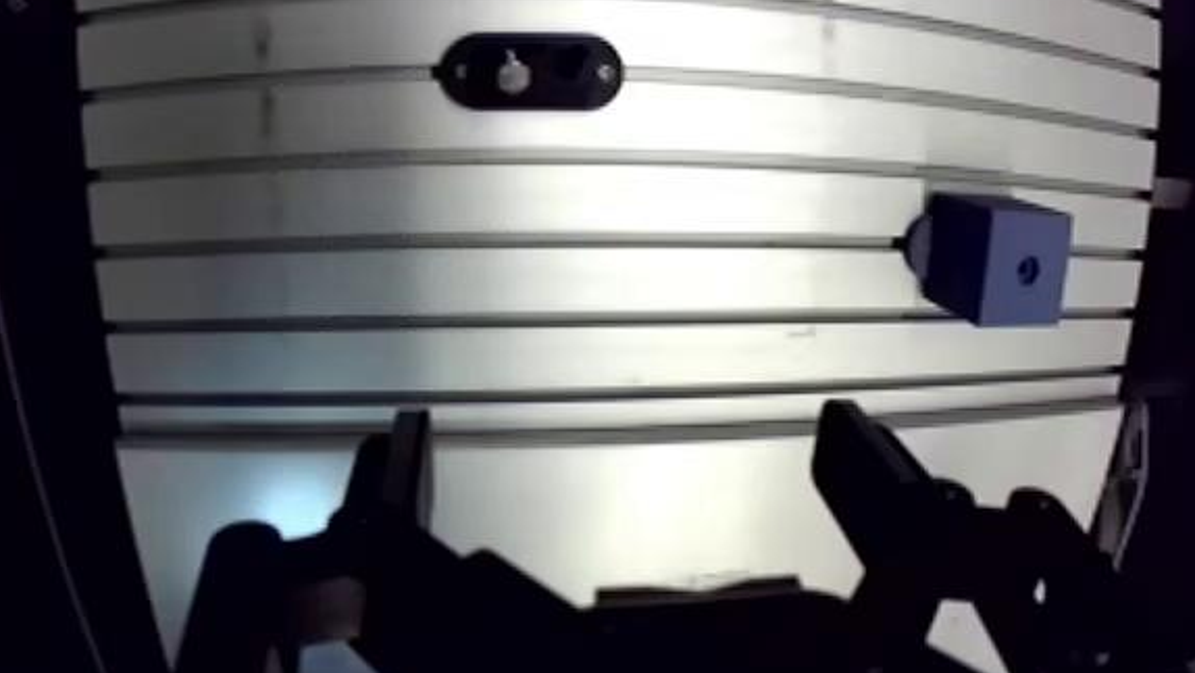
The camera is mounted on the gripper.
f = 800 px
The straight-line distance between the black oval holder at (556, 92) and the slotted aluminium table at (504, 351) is 16 centimetres.
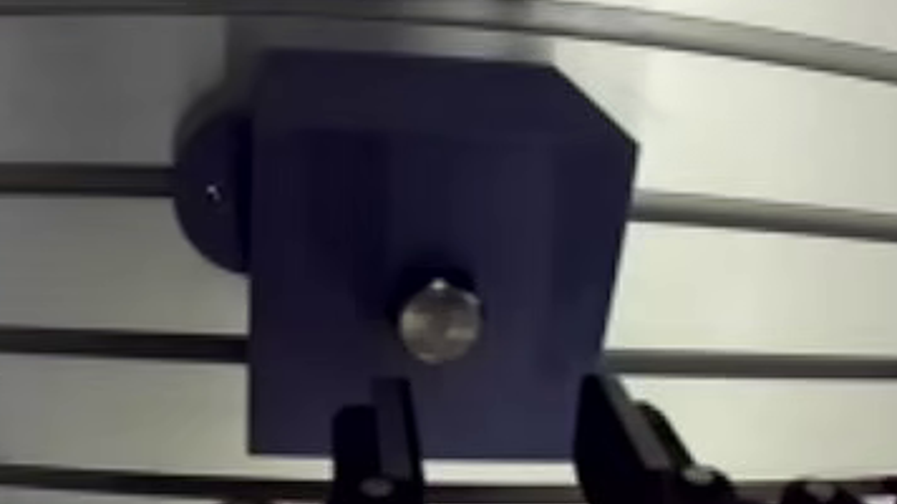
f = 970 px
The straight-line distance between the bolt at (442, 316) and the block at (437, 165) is 3 centimetres.
